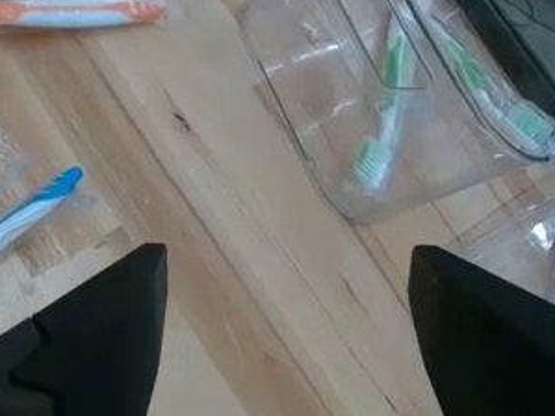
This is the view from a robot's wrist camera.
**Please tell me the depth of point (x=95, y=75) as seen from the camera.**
The camera is 27.2 centimeters from point (x=95, y=75).

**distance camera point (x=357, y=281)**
Close to 31.9 centimeters.

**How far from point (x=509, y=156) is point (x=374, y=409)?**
Close to 13.2 centimeters.

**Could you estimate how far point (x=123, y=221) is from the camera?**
Roughly 25.4 centimeters.

